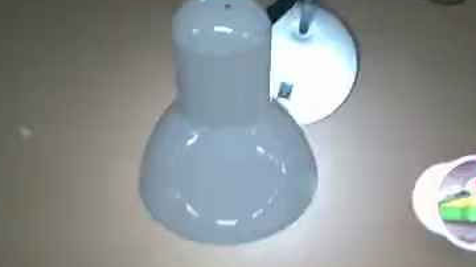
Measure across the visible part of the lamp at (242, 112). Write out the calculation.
Physical span ~ 12.8 cm
Edges: (214, 243), (264, 11)
Apparent span = sqrt((264 - 214)**2 + (243 - 11)**2) = 237 px
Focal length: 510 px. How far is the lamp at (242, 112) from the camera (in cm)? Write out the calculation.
Depth = focal length * physical span / apparent span = 510 * 12.8 / 237 = 27.5 cm
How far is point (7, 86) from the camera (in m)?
0.59
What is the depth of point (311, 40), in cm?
55.8
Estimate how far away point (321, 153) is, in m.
0.58
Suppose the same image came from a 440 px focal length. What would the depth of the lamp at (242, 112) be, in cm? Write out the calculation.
Depth = focal length * physical span / apparent span = 440 * 12.8 / 237 = 23.8 cm
